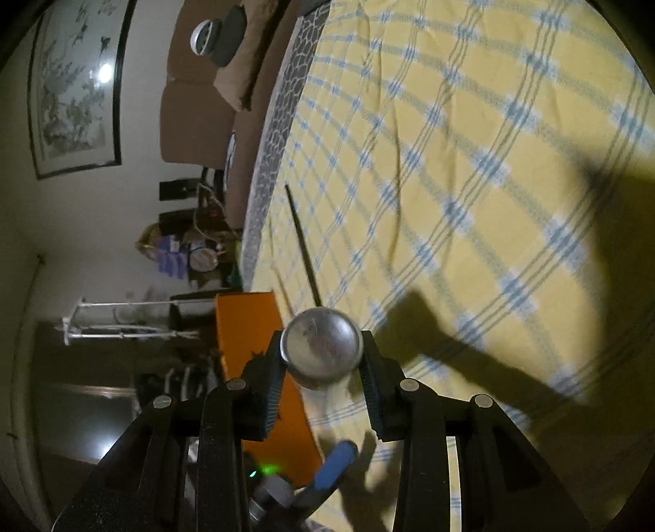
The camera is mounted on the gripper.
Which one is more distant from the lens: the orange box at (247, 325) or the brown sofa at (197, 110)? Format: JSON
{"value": "brown sofa"}
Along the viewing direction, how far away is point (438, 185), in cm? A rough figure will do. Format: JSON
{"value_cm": 11}
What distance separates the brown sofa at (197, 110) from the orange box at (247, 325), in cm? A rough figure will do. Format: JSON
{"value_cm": 145}
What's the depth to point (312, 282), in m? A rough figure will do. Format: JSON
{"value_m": 0.26}
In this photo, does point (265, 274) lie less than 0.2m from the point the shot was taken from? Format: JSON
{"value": false}
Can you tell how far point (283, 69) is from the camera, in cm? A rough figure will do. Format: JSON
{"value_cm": 35}
